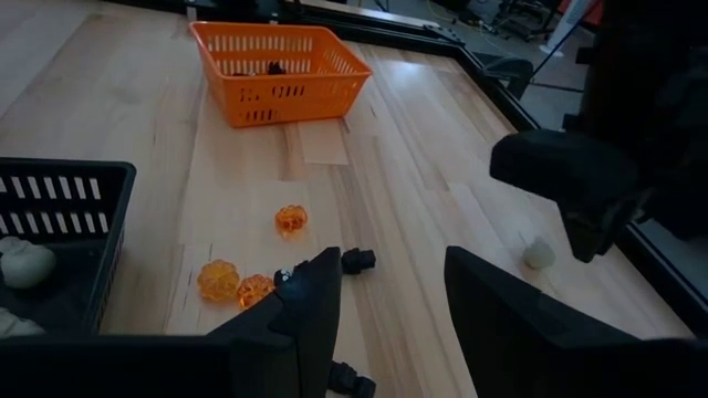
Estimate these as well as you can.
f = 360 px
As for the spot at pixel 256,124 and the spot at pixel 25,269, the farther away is the spot at pixel 256,124.
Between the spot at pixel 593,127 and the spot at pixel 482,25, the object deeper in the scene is the spot at pixel 482,25.
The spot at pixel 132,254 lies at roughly twenty-two centimetres from the camera.
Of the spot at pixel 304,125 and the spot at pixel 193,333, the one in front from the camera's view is the spot at pixel 193,333.
